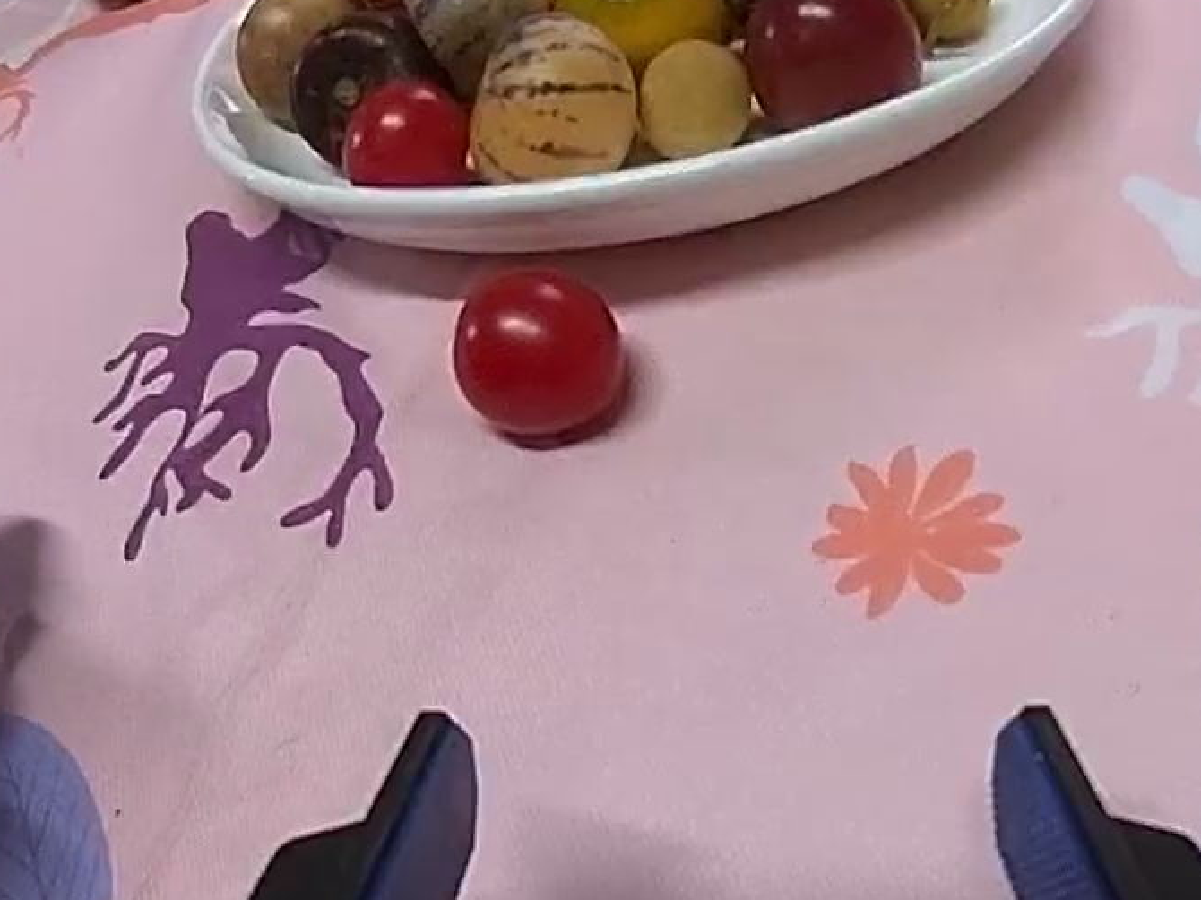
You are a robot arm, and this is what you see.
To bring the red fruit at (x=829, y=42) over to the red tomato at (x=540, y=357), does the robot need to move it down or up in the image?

down

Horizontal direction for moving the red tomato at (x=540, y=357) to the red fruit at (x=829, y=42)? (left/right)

right

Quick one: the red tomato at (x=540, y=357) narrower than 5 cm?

yes

